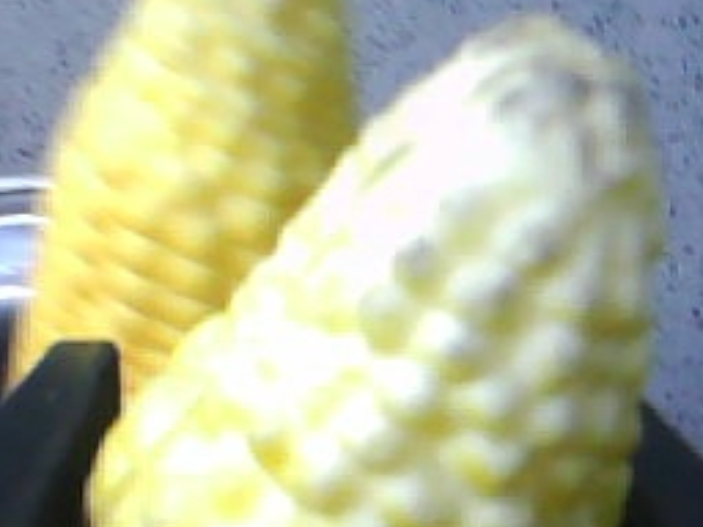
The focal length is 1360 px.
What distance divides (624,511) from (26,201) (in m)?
0.164

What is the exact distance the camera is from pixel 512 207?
79 mm

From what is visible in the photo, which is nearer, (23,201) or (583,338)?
(583,338)

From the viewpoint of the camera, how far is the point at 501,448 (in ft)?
0.267

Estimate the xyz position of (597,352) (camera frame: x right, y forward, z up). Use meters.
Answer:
(0.015, 0.082, -0.005)

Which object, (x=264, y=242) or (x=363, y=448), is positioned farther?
(x=264, y=242)

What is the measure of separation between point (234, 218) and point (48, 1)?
1.268 feet

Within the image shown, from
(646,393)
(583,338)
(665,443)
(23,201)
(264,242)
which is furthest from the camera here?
(646,393)

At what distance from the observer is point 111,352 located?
0.381 feet

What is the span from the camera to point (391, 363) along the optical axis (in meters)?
0.081

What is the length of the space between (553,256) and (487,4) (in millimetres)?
349

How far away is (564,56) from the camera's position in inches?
3.31

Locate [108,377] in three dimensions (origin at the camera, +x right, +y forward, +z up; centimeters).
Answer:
(-1.9, 11.0, -0.9)

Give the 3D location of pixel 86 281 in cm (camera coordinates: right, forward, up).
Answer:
(-2.6, 13.3, -0.2)

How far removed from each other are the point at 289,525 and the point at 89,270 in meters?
0.056

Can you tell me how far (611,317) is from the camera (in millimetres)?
81

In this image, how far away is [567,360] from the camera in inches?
3.19

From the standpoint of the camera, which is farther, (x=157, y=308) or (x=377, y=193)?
(x=157, y=308)

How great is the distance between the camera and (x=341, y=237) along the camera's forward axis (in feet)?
0.277

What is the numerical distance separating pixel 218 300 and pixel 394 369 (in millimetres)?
45

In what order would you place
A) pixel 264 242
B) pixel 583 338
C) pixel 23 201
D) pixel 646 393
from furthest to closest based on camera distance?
pixel 646 393 → pixel 23 201 → pixel 264 242 → pixel 583 338

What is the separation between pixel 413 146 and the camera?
83 millimetres
